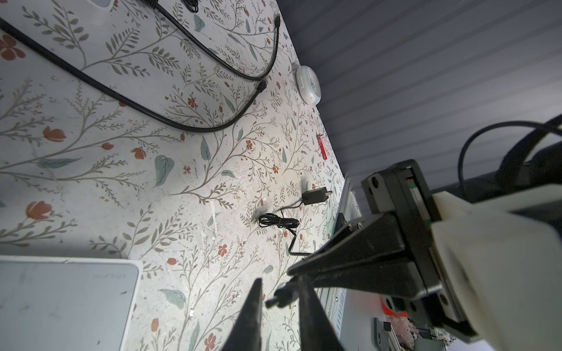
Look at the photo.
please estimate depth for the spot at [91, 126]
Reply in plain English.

Roughly 168 mm.

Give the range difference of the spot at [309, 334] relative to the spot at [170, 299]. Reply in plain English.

That's about -124 mm.

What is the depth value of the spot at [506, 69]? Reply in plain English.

It's roughly 486 mm from the lens.

